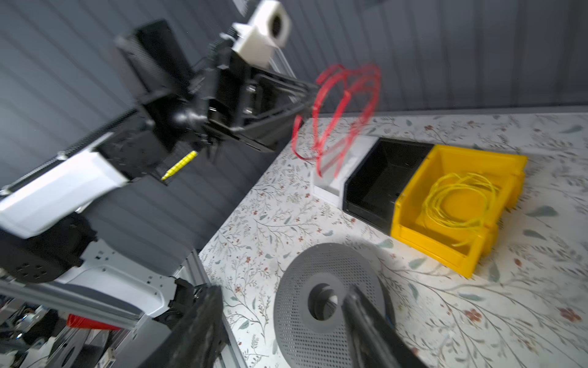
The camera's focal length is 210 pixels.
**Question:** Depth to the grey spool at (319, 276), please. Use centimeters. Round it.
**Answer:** I'd estimate 38cm.

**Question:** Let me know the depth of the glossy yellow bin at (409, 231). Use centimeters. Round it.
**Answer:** Approximately 36cm.

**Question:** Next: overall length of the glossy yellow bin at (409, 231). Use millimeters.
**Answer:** It's about 182mm long.

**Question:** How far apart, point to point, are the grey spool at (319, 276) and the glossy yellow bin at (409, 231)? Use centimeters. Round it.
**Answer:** Estimated: 17cm.

